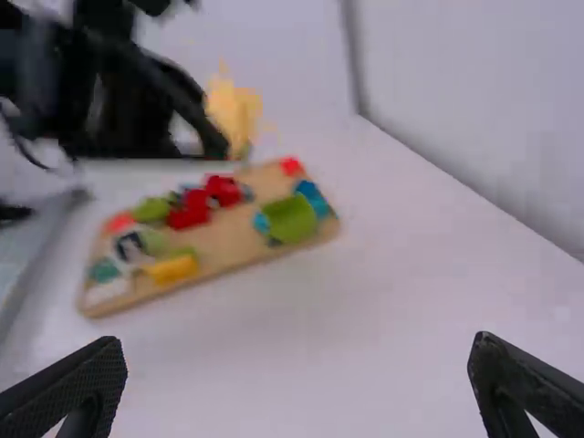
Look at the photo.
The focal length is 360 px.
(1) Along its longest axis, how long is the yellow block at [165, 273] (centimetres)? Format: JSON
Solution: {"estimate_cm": 6.2}
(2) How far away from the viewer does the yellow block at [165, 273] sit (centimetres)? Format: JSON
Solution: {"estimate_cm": 47.3}
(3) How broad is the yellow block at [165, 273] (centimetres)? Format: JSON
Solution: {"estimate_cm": 2.9}
